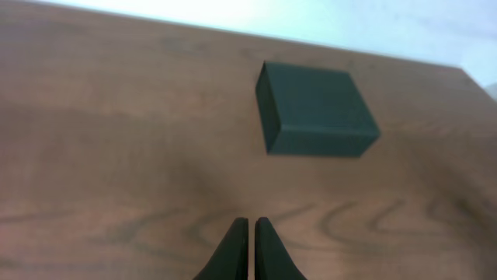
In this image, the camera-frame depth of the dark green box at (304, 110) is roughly 450 mm.
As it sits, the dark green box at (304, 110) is 83 mm tall.
